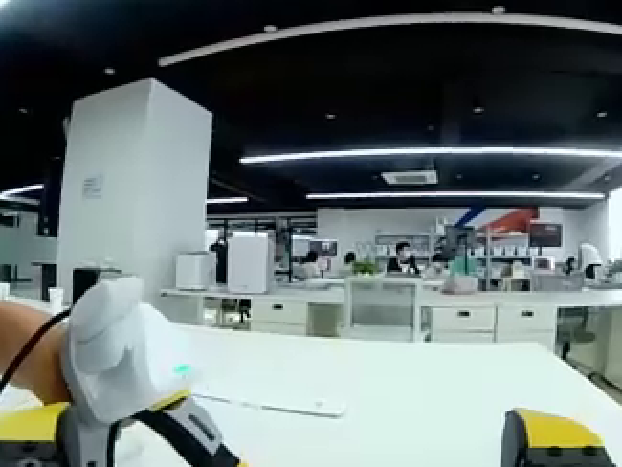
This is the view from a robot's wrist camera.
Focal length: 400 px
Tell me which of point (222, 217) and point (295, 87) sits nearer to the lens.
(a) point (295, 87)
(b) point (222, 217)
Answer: (a)
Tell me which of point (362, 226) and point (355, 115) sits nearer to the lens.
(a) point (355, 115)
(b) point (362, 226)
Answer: (a)
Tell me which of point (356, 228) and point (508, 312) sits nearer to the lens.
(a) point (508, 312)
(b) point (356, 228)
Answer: (a)
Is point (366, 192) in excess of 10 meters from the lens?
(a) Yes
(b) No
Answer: (b)
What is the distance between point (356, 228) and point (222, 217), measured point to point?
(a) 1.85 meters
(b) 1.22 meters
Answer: (a)
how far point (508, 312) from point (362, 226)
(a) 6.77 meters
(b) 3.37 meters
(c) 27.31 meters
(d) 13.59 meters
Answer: (b)
